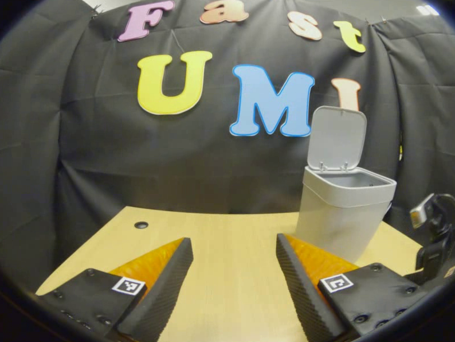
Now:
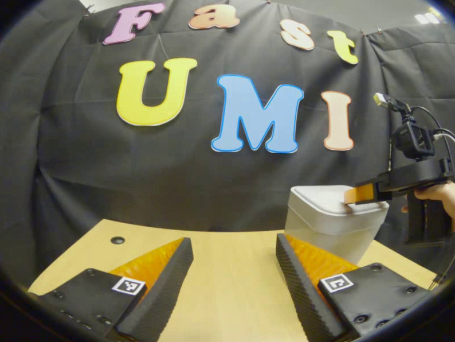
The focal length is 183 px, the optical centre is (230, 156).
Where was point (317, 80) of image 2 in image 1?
[327, 67]
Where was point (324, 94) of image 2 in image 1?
[334, 81]
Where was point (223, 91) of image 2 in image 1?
[238, 80]
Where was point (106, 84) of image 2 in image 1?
[125, 78]
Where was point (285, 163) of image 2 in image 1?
[299, 145]
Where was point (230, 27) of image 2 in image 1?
[240, 21]
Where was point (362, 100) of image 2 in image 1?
[371, 87]
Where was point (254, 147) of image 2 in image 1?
[269, 131]
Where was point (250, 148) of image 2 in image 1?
[266, 132]
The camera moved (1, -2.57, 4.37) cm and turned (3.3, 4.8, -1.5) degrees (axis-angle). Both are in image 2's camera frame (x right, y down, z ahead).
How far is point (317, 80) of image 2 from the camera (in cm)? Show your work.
Same point in image 1: (327, 67)
Lens distortion: too large to triangulate
Estimated depth ≈ 61.9 cm
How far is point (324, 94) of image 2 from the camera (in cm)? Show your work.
Same point in image 1: (334, 81)
Lens distortion: too large to triangulate
Estimated depth ≈ 61.9 cm
